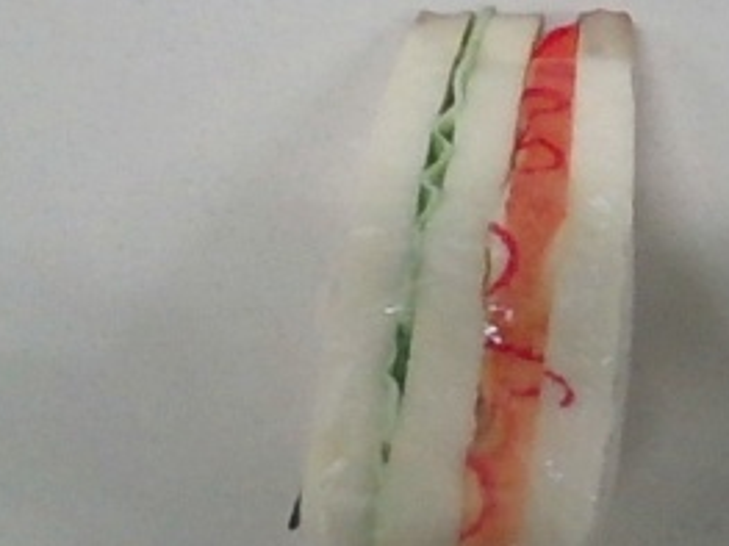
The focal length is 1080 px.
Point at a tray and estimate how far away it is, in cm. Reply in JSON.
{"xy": [37, 95], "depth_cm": 24.3}
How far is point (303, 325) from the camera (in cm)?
25.0
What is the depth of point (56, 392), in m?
0.260
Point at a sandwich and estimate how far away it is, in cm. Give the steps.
Pixel: (472, 403)
Edge pixels: (312, 428), (614, 468)
Apparent size = sqrt((614 - 312)**2 + (468 - 428)**2) = 305 px
Real size ~ 4.8 cm
Depth = focal length * real size / apparent size = 1080 * 4.8 / 305 = 17.0 cm
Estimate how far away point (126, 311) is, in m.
0.254
